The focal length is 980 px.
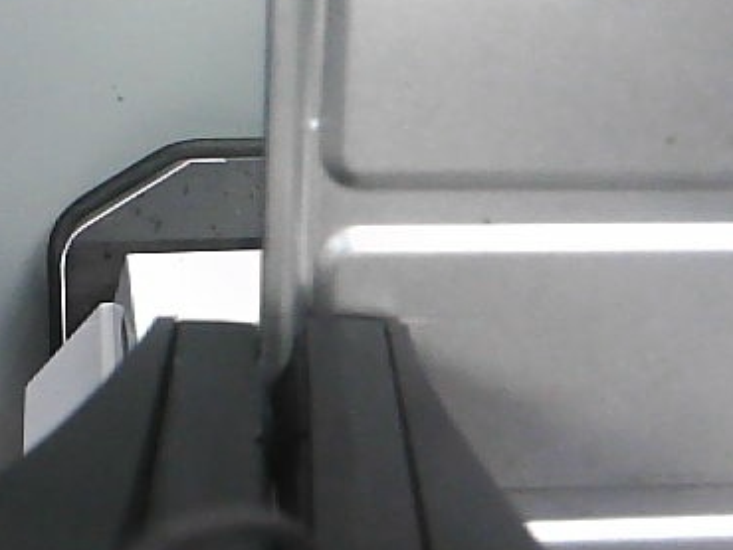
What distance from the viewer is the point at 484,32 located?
0.119 m

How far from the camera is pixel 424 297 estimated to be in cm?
13.1

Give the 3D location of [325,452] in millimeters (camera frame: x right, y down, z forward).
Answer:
(-4, 17, 94)

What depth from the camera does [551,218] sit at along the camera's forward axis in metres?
0.131

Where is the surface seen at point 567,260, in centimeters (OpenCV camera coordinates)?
(2.6, -0.2, 13.4)

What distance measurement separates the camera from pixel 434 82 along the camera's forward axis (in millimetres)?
120

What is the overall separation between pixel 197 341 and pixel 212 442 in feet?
0.067

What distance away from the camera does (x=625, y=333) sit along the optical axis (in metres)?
0.139

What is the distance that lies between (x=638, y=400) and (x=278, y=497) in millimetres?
61

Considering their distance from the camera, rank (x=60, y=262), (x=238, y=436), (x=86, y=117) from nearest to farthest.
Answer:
(x=238, y=436) < (x=60, y=262) < (x=86, y=117)

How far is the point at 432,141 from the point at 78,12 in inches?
29.99

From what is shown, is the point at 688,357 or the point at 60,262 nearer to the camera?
the point at 688,357

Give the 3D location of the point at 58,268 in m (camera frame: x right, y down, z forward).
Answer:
(-0.243, -0.004, 0.759)

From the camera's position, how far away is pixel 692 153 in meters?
0.131

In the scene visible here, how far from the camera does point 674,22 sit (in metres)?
0.123

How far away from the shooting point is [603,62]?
0.123m

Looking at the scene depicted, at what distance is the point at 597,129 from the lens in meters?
0.127

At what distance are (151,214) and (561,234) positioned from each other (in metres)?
0.696

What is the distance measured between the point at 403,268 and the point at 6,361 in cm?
97.7

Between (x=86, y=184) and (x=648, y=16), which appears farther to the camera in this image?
(x=86, y=184)

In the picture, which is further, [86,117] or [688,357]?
[86,117]

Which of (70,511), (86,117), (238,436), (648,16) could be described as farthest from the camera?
(86,117)

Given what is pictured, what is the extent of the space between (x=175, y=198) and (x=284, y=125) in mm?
709
